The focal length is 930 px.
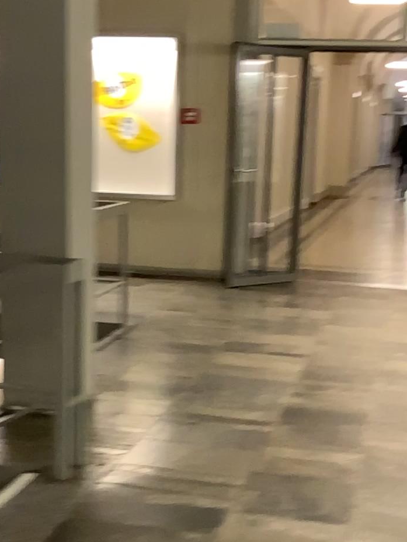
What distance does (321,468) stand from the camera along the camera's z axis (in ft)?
13.1

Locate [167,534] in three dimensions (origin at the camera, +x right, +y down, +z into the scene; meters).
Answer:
(-0.13, 0.95, 3.29)

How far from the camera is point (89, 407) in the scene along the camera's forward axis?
15.3ft

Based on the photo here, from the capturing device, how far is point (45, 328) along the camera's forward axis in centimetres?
386

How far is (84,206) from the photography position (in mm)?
4626

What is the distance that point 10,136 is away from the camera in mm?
4444

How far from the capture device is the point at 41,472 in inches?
147

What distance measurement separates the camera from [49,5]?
441 cm

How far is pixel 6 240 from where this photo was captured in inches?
174

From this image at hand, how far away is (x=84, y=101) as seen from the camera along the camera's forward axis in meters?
4.60
